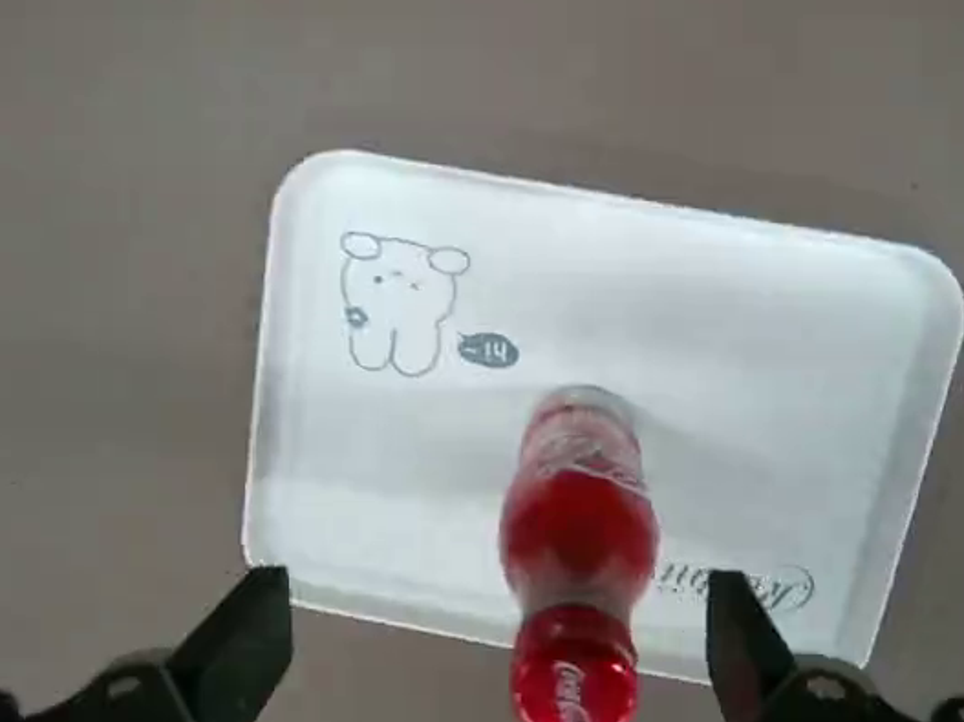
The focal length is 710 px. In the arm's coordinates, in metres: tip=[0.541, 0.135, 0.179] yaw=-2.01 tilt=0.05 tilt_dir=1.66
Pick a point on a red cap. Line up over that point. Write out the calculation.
Red cap: pixel (575, 697)
Spot straight below the gripper: (530, 471)
Offset right in the image ≈ 0.016 m
Offset up in the image ≈ -0.024 m
Image right, in the arm's axes = (cos(yaw), sin(yaw)) = (cos(-2.01), sin(-2.01)) = (-0.425, -0.905)
Image up, in the arm's axes = (-sin(yaw), cos(yaw)) = (0.905, -0.425)
Move = offset right * image right + offset up * image up = 0.016 * (-0.425, -0.905) + (-0.024) * (0.905, -0.425) = (-0.029, -0.004) m
Target = tip + move = (0.541, 0.135) + (-0.029, -0.004) = (0.512, 0.131) m
Length of the move = sqrt((-0.029)^2 + (-0.004)^2) = 0.029 m
Already lined up (within 0.02 m)? 0.029 >= 0.02, so no
